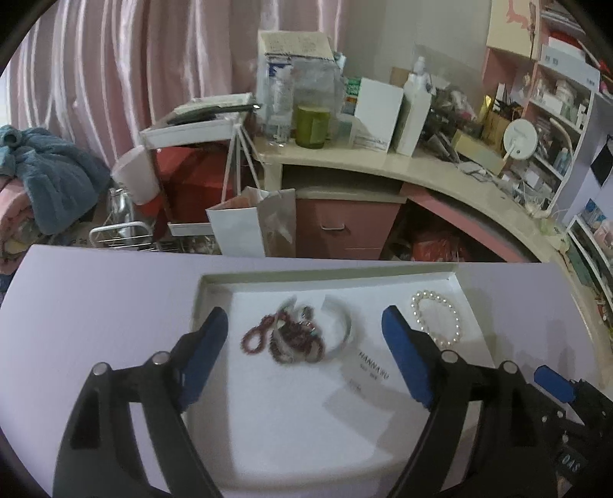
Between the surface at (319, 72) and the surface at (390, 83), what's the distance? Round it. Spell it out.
forty-five centimetres
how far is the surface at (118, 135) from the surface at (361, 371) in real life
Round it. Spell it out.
one hundred one centimetres
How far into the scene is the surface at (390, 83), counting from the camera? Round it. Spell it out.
sixty-nine centimetres
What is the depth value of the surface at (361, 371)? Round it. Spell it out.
eighteen centimetres
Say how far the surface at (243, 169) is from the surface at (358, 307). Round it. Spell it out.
thirty-eight centimetres
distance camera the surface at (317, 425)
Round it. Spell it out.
fifteen centimetres
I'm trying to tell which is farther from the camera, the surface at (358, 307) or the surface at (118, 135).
the surface at (118, 135)
